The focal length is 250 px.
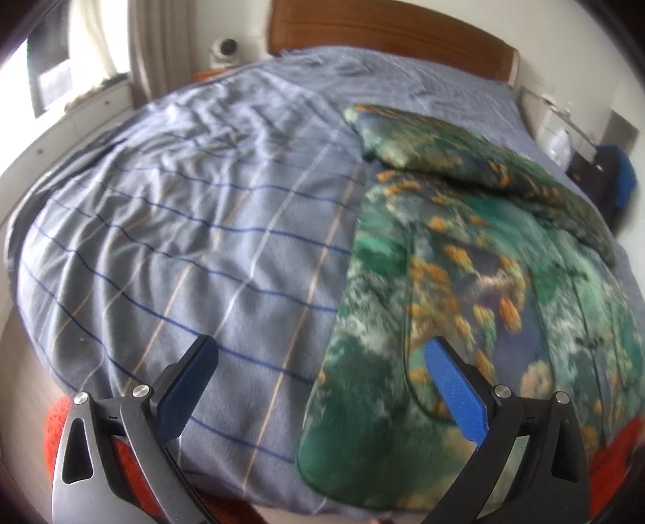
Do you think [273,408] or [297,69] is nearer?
[273,408]

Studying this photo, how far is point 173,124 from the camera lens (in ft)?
1.166

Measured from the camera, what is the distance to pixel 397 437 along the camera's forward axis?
0.324 ft

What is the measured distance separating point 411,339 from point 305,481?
0.317ft

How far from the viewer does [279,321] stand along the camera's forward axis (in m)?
0.161

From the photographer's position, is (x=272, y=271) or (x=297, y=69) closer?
(x=272, y=271)

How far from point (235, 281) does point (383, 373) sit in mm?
123

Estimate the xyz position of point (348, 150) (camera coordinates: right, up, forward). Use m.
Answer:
(0.040, 0.165, 0.325)

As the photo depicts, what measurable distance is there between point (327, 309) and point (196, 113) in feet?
1.562

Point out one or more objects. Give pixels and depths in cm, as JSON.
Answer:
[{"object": "bed", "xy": [181, 241], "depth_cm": 20.6}]

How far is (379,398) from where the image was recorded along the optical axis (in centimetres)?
11.0

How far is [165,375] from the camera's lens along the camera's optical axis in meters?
0.072

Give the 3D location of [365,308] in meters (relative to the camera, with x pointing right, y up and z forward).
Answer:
(0.026, -0.024, 0.144)

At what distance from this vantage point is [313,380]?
140mm

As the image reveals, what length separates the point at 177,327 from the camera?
0.152 m

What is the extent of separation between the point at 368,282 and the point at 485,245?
0.412 ft

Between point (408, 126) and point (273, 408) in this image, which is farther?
point (408, 126)

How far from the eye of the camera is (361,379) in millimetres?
117
